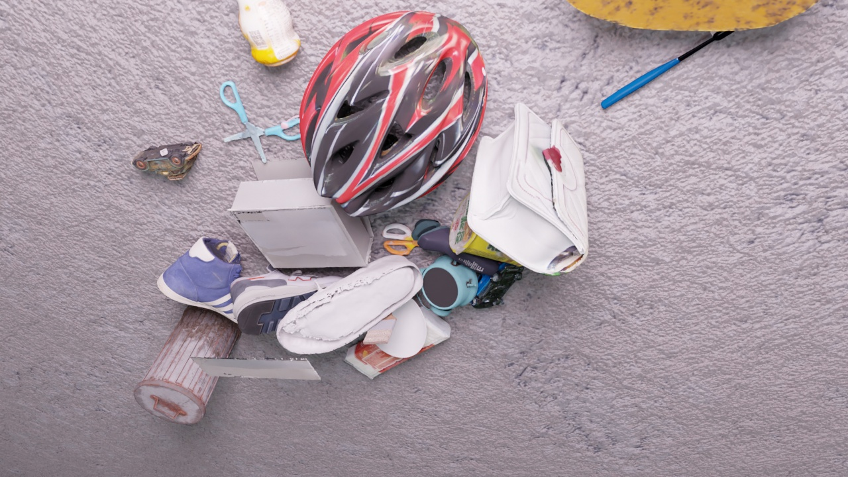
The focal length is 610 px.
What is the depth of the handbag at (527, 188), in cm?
75.0
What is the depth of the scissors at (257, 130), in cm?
86.7
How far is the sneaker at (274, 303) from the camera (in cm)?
103.5
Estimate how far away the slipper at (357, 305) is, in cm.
96.9
